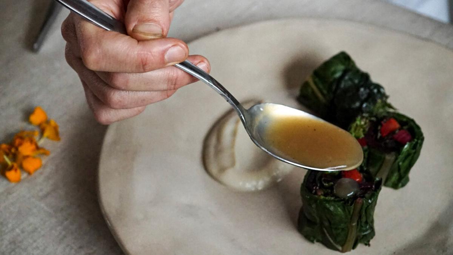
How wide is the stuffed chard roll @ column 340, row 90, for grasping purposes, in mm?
approximately 47 millimetres
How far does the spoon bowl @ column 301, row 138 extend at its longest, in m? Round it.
approximately 0.07 metres
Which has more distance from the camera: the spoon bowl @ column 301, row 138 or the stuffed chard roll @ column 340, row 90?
the stuffed chard roll
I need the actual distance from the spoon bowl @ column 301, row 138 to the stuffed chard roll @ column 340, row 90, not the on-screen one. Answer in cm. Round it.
approximately 8 centimetres
